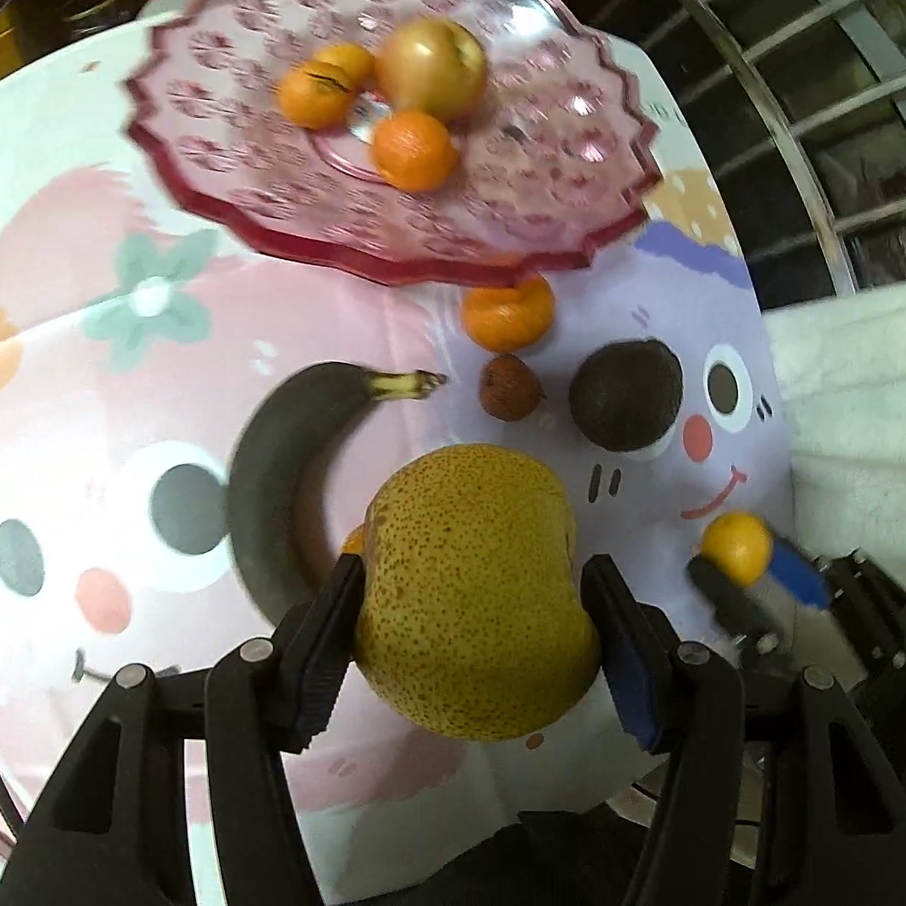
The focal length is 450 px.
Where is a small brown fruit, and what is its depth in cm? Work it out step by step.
Location: (509, 388)
Opposite edges: (484, 367), (530, 413)
Apparent span = sqrt((530 - 484)**2 + (413 - 367)**2) = 65 px
Physical span ~ 3.1 cm
Depth = focal length * physical span / apparent span = 450 * 3.1 / 65 = 21.5 cm
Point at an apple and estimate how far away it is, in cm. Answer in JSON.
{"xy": [432, 64], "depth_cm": 16.3}
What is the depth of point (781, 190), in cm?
34.5
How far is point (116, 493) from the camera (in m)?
0.160
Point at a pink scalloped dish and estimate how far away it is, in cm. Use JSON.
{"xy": [253, 196], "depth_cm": 14.4}
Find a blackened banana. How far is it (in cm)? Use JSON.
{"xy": [282, 460], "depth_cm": 16.6}
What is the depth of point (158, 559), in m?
0.166
